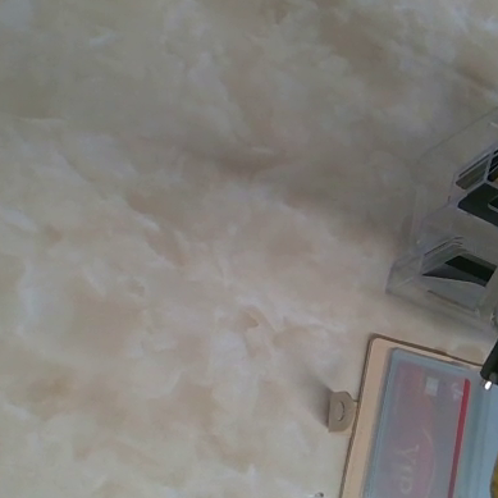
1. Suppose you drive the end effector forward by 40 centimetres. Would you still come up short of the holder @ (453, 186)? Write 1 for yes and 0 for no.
0
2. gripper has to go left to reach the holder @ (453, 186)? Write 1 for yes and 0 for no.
0
